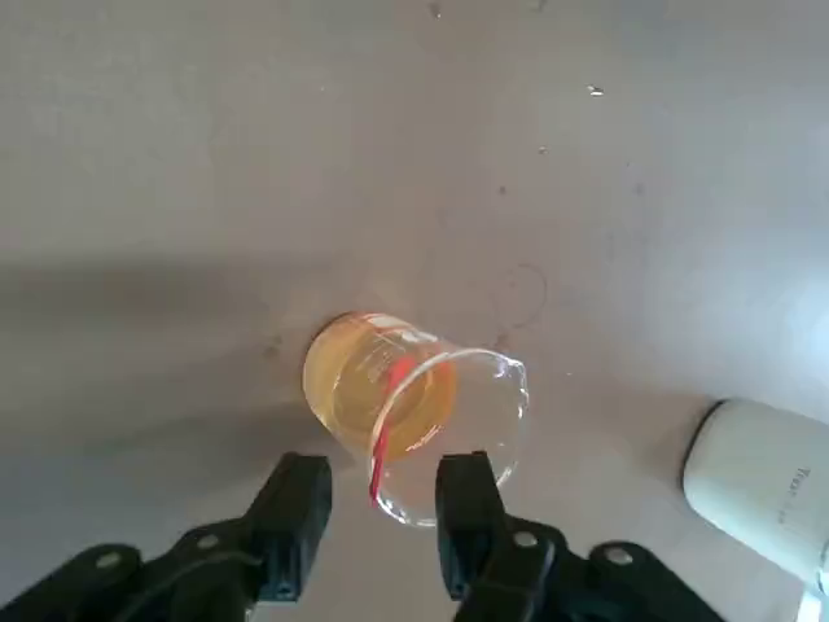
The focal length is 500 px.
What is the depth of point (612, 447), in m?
0.415
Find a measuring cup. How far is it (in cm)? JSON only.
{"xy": [416, 404], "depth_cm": 26.7}
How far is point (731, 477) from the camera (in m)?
0.435
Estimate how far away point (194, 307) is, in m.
0.233
